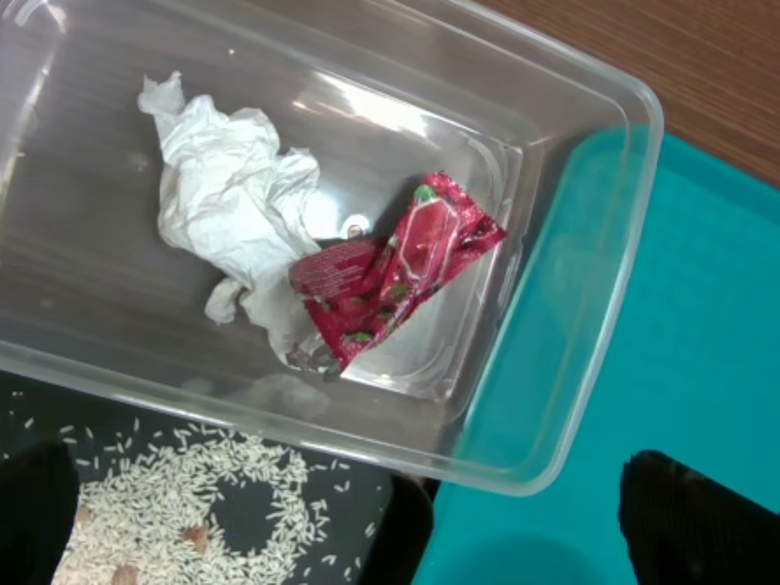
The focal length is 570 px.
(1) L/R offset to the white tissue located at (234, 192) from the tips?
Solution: left: 0.053 metres
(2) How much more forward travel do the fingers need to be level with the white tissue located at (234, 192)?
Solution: 0.180 metres
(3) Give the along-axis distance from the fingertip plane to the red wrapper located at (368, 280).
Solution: 0.190 metres
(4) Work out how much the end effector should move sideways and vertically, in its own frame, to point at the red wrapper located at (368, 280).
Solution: right: 0.009 metres, down: 0.061 metres
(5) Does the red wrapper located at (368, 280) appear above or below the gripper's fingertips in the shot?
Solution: above
